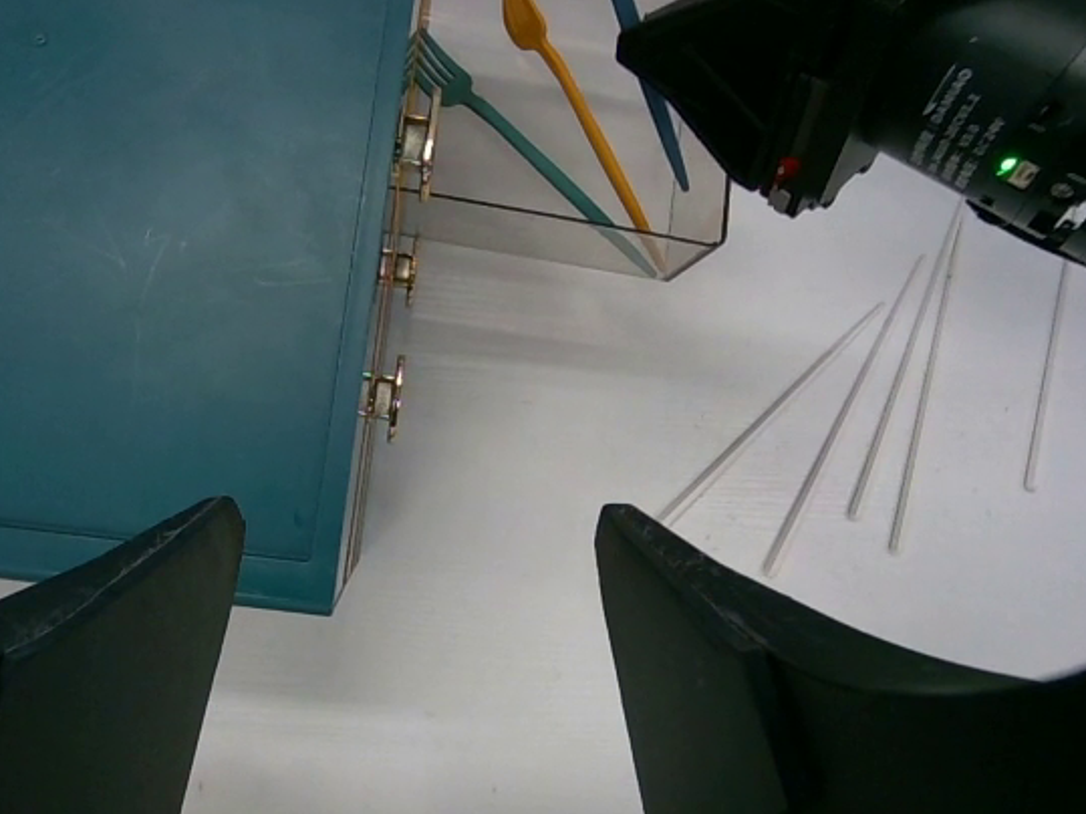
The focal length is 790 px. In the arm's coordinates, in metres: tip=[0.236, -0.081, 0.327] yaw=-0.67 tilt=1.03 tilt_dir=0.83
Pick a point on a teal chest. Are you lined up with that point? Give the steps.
Teal chest: pixel (93, 234)
Where the gripper would land if lowered vertically: (384, 534)
Gap right in the image ≈ -0.094 m
Gap up in the image ≈ 0.088 m
Image right, in the arm's axes = (cos(yaw), sin(yaw)) = (cos(-0.67), sin(-0.67)) = (0.784, -0.621)
Image up, in the arm's axes = (-sin(yaw), cos(yaw)) = (0.621, 0.784)
Move = gap right × image right + gap up × image up = -0.094 × (0.784, -0.621) + 0.088 × (0.621, 0.784) = (-0.019, 0.127) m
Goal = tip + move = (0.236, -0.081) + (-0.019, 0.127) = (0.217, 0.046) m
Distance to move = √((-0.019)² + 0.127²) = 0.128 m
Lined up (within 0.02 m)? 0.128 ≥ 0.02, so no
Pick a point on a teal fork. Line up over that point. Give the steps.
Teal fork: pixel (516, 140)
Where the gripper would land if lowered vertically: (384, 534)
Gap right in the image ≈ 0.080 m
Gap up in the image ≈ 0.246 m
Image right, in the arm's axes = (cos(yaw), sin(yaw)) = (cos(-0.67), sin(-0.67)) = (0.784, -0.621)
Image up, in the arm's axes = (-sin(yaw), cos(yaw)) = (0.621, 0.784)
Move = gap right × image right + gap up × image up = 0.080 × (0.784, -0.621) + 0.246 × (0.621, 0.784) = (0.215, 0.143) m
Goal = tip + move = (0.236, -0.081) + (0.215, 0.143) = (0.451, 0.062) m
Distance to move = √(0.215² + 0.143²) = 0.258 m
Lined up before the move (within 0.02 m)? 0.258 ≥ 0.02, so no
